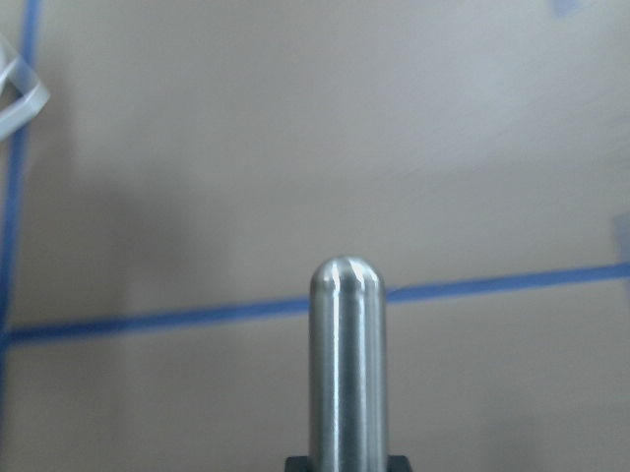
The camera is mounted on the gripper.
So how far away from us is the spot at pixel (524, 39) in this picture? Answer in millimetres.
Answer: ~354 mm
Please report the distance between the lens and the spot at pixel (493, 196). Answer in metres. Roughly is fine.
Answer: ~0.31 m
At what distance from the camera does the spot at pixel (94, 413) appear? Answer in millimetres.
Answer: ~253 mm
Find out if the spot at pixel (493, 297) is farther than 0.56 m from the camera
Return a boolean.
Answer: false
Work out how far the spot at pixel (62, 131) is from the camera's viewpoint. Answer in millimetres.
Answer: ~299 mm
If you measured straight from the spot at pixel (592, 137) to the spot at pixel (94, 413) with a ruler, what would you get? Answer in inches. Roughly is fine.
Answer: ~15 in
